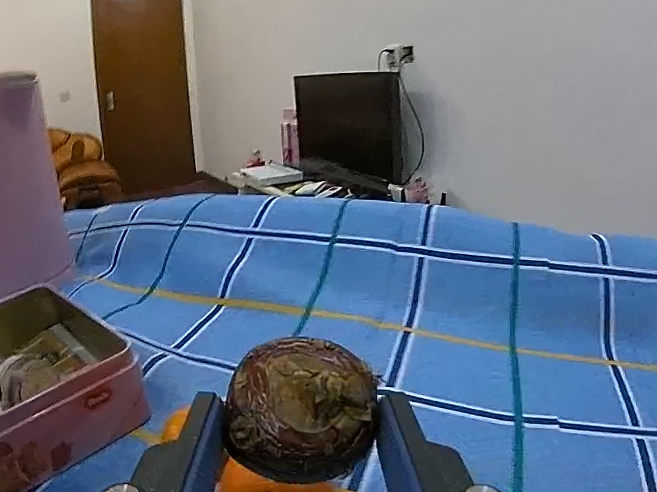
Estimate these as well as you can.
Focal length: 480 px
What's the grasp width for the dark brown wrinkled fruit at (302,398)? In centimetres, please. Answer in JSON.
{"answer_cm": 3.6}

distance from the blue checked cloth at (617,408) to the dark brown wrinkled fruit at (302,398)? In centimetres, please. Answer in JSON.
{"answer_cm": 23.2}

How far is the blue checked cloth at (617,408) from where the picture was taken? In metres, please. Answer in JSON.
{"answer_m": 0.232}

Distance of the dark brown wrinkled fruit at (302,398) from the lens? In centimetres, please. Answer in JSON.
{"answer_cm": 10.9}

